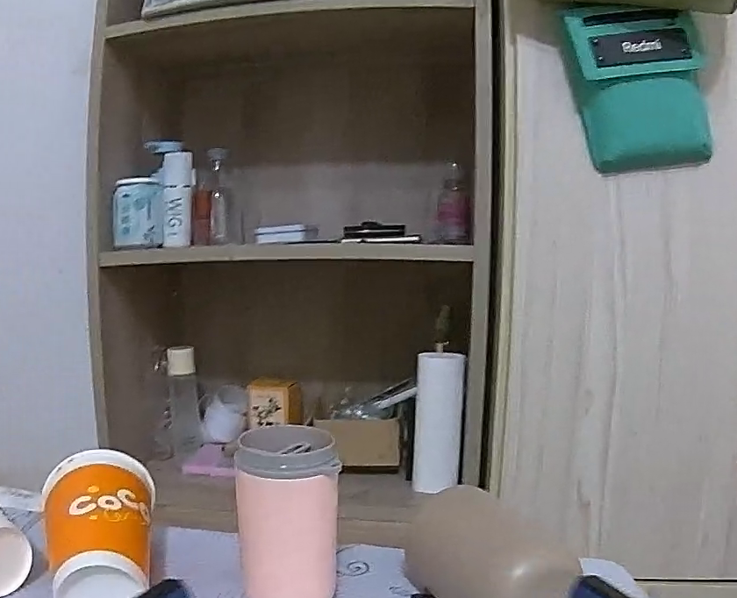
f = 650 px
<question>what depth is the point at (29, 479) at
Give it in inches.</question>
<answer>Maybe 47.5 inches.</answer>
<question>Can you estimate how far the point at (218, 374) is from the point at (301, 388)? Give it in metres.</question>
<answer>It's about 0.145 metres.</answer>
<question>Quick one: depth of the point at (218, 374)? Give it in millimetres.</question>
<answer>It's 1072 millimetres away.</answer>
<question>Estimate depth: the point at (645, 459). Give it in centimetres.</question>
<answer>It's roughly 73.4 centimetres from the lens.</answer>
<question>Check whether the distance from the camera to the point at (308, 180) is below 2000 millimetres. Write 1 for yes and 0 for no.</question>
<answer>1</answer>
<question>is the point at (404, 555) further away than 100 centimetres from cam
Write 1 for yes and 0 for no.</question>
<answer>0</answer>
